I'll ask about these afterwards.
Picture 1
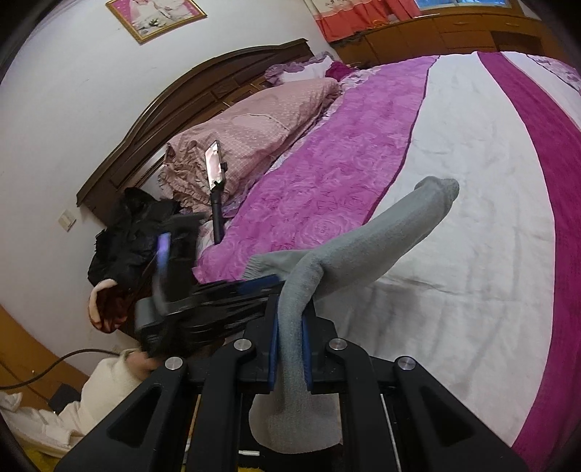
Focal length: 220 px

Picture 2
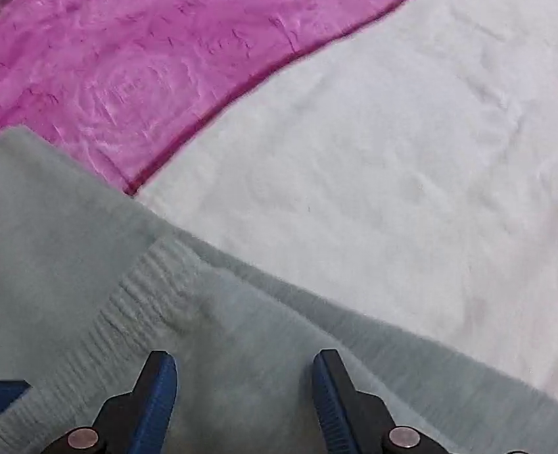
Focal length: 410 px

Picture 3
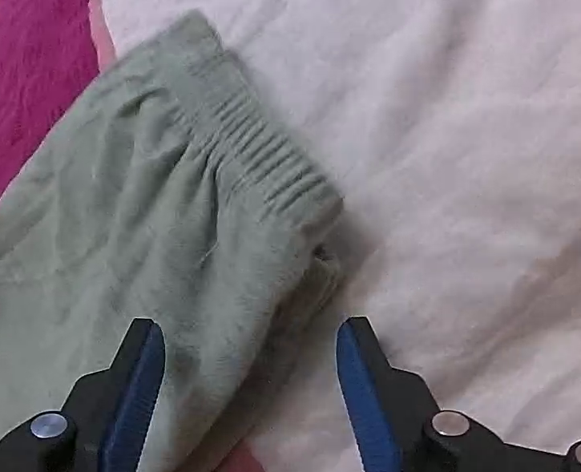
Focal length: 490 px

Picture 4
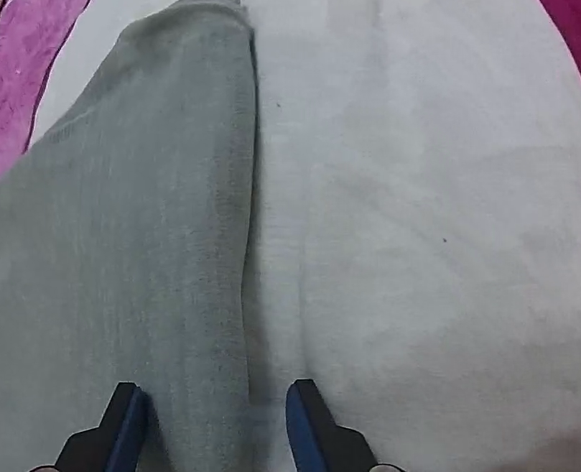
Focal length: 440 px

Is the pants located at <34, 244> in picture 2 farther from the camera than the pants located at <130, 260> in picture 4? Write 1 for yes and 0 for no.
1
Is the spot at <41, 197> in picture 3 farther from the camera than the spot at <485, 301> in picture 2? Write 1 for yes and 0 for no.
1
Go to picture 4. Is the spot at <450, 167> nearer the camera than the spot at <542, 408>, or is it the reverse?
the spot at <542, 408>
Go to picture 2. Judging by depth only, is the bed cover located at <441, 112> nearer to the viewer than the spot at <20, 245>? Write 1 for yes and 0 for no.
0
